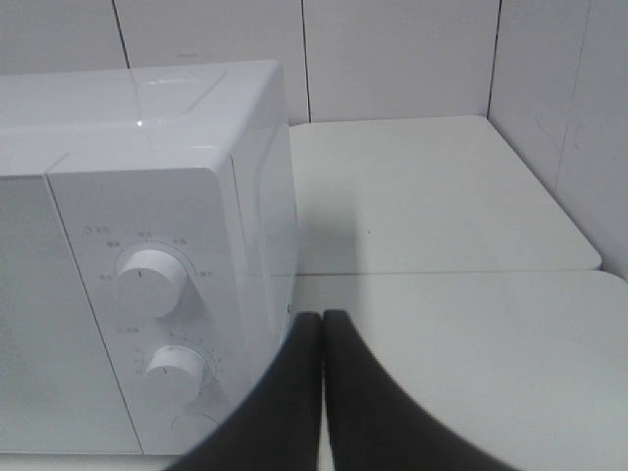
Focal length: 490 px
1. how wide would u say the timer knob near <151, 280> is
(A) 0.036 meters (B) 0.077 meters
(A) 0.036 meters
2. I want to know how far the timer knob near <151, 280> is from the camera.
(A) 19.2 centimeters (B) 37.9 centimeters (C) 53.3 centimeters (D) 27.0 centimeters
(D) 27.0 centimeters
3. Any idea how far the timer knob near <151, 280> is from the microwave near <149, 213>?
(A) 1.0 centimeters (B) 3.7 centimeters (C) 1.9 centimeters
(B) 3.7 centimeters
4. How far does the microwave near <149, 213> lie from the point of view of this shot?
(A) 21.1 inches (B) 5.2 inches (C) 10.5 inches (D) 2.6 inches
(C) 10.5 inches
